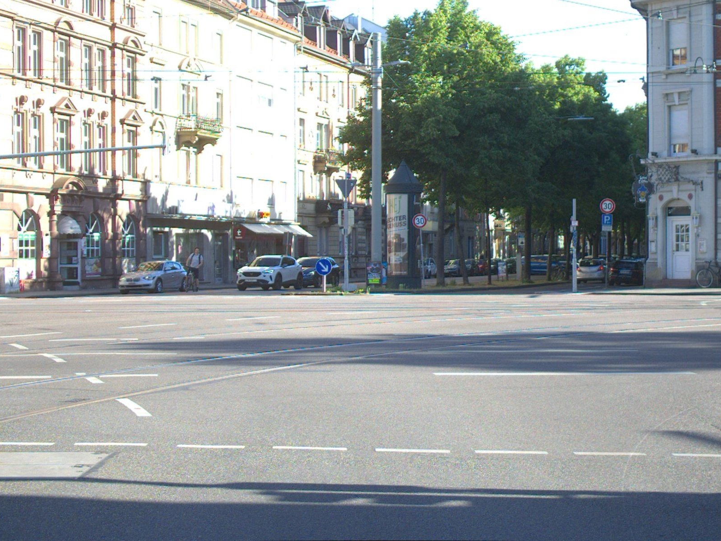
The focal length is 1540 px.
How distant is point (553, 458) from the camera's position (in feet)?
35.3

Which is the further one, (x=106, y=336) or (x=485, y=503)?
(x=106, y=336)

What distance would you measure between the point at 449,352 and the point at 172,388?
5.48m

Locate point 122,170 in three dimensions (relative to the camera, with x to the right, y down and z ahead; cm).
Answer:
(-1126, -471, 7323)

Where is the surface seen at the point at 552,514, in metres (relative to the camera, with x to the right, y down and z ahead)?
(1.06, 1.34, 8.57)

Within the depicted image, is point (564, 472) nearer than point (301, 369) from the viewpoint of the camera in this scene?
Yes

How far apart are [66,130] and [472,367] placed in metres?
52.7

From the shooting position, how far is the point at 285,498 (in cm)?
890

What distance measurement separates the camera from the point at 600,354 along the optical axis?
65.6 ft

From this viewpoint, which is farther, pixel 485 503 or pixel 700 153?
pixel 700 153

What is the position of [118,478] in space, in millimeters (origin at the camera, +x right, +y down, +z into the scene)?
(-1460, 1245, 9323)

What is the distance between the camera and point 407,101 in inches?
2662

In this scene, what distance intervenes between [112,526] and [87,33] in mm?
63466

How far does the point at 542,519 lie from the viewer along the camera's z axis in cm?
847

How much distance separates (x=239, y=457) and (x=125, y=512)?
83.3 inches

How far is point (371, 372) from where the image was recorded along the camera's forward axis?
1709 cm

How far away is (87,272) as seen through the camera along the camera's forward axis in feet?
231

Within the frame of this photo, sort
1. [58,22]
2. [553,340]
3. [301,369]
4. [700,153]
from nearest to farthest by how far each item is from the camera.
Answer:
[301,369]
[553,340]
[700,153]
[58,22]

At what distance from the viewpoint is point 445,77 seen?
66.2m

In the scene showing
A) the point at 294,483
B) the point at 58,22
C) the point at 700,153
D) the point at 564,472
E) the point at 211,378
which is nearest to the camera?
the point at 294,483

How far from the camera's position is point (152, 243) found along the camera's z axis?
250 ft

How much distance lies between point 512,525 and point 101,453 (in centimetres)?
345

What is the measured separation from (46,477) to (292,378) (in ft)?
23.2
